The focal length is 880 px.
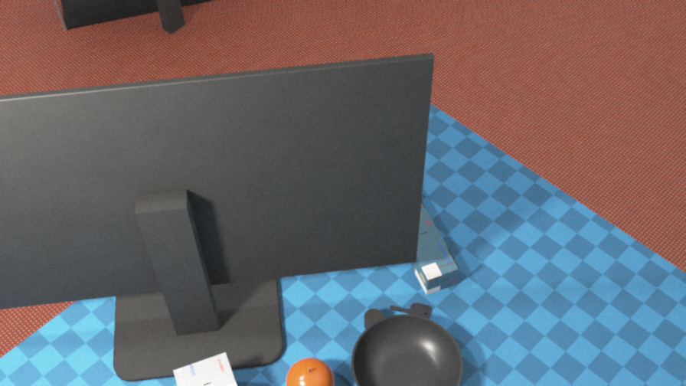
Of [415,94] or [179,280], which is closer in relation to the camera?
[415,94]

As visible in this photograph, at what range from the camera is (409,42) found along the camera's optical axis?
2.88 m

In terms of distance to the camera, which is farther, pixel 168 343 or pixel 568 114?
pixel 568 114

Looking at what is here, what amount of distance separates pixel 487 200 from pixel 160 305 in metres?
0.49

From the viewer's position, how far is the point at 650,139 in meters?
2.60

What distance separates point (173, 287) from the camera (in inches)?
42.00

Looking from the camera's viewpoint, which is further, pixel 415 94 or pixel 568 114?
pixel 568 114

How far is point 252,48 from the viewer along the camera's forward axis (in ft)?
9.41

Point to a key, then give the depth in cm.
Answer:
(414, 309), 118.4 cm

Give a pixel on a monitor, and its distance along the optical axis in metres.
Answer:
[210,198], 0.983 metres

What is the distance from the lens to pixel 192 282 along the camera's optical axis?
3.491 ft

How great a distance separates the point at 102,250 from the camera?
1035mm

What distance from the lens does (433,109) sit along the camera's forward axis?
141.0 cm

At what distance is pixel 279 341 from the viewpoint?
1150 mm

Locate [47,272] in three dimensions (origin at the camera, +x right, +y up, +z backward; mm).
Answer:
(-353, -95, -1055)

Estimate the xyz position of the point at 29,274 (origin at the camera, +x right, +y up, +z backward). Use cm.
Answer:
(-37.4, -9.7, -105.5)

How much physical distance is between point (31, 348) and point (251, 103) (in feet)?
1.71

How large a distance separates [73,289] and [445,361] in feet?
1.56

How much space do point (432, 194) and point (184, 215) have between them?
18.28 inches
